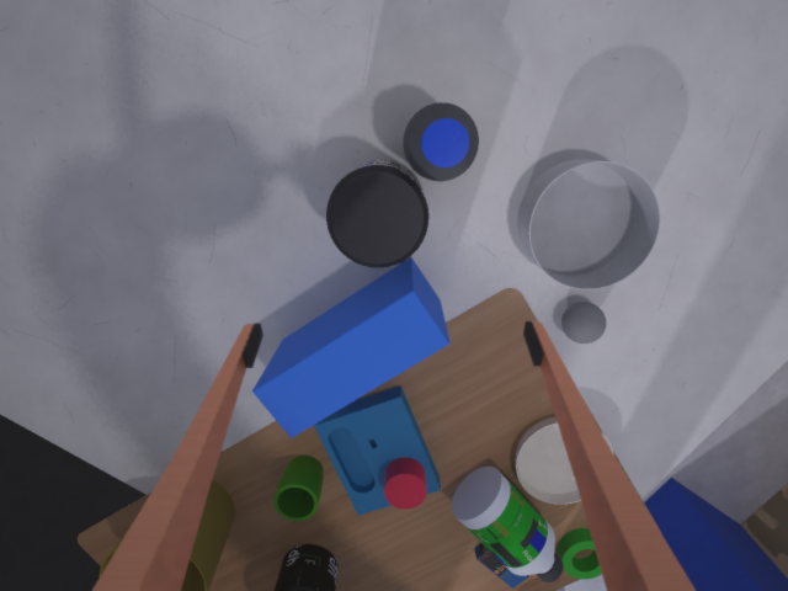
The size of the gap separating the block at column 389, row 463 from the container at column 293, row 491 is 0.7 inches.
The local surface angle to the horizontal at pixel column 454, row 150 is 0°.
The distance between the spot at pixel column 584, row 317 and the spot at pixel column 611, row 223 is 3.6 inches.
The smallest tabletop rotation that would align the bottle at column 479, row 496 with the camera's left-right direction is 49°.
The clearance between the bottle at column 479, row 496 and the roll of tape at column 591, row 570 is 0.4 inches.
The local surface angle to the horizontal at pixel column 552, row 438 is 0°.
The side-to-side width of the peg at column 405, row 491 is 1.7 inches.
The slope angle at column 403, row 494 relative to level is 0°.
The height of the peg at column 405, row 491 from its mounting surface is 1.0 inches.
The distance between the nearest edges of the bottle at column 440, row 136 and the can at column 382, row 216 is 0.2 inches.
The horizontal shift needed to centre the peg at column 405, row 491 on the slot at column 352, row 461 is 2.3 inches.
